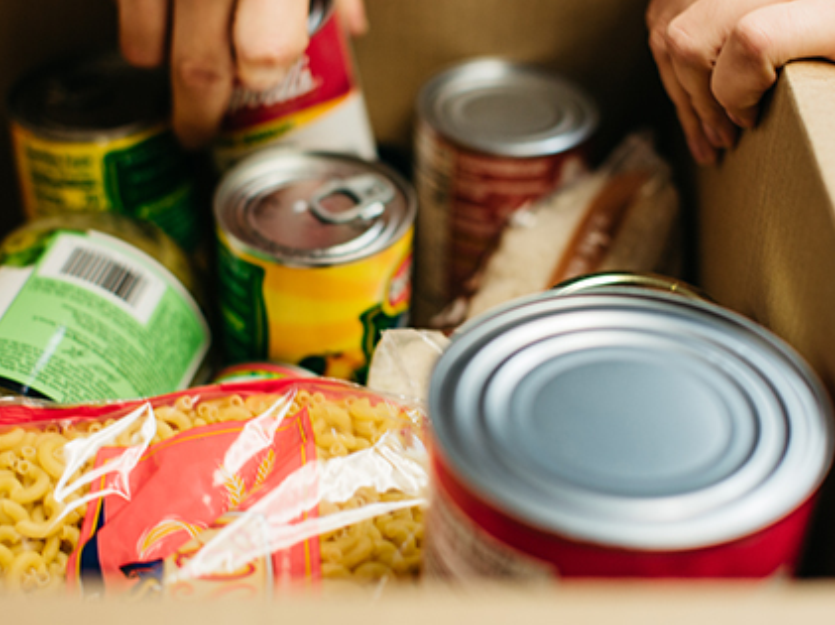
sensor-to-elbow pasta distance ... 40.5 centimeters
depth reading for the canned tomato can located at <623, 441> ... 32.8 centimeters
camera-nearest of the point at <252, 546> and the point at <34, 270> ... The point at <252, 546>
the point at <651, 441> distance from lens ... 32.9 centimeters
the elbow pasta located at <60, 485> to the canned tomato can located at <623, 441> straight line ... 18.2 centimeters
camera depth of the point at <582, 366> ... 34.8 centimeters
